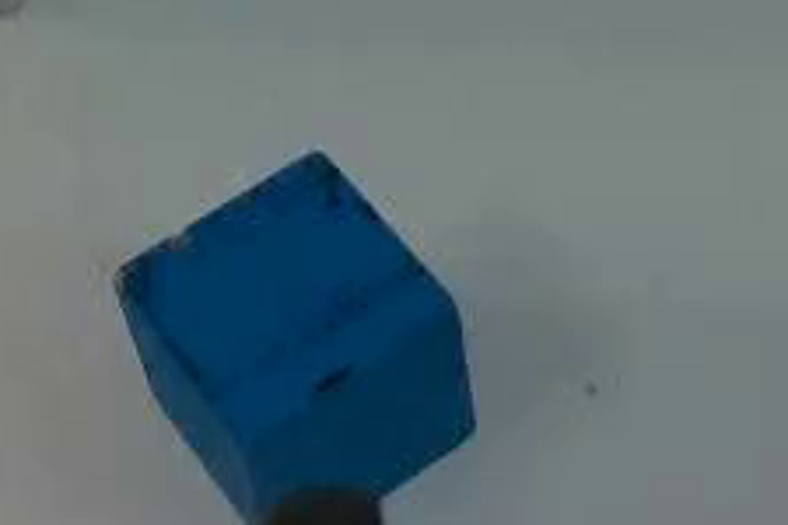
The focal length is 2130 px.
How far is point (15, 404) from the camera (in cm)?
45.2
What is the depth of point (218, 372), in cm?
39.6
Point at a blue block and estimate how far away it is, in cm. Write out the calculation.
Position in the image: (295, 334)
Edge pixels: (221, 211), (389, 489)
Apparent size = sqrt((389 - 221)^2 + (489 - 211)^2) = 325 px
Real size: about 6.5 cm
Depth = focal length * real size / apparent size = 2130 * 6.5 / 325 = 42.6 cm
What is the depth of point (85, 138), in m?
0.50
